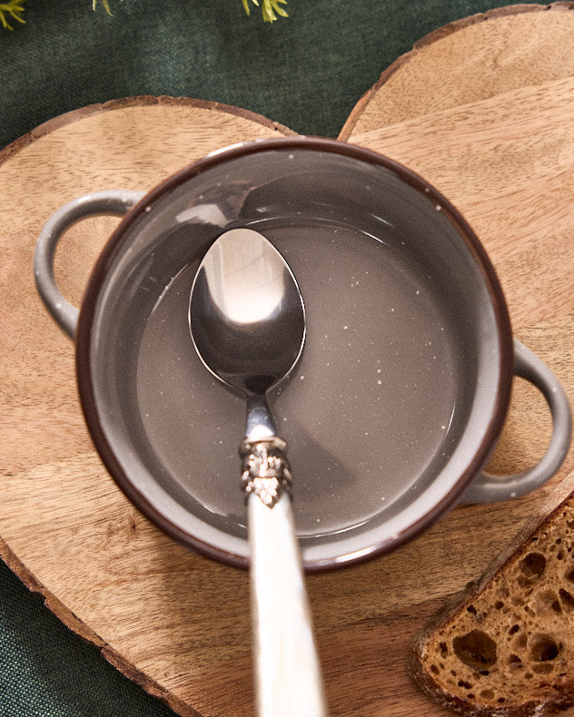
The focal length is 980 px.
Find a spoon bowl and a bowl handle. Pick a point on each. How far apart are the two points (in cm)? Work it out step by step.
Spoon bowl: pixel (247, 314), depth ≈ 32.4 cm
Bowl handle: pixel (555, 447), depth ≈ 30.2 cm
Offset in the image plane ≈ 10.5 cm
Depth offset = 32.4 - 30.2 = 2.2 cm
Distance = √(offset in the image plane² + depth offset²) = √(10.5² + 2.2²) = 10.7 cm
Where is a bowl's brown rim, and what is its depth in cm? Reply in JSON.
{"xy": [280, 146], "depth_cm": 29.8}
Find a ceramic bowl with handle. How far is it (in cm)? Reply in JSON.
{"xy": [351, 377], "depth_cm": 32.8}
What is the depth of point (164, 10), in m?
0.41
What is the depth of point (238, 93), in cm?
41.1
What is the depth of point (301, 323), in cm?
32.7
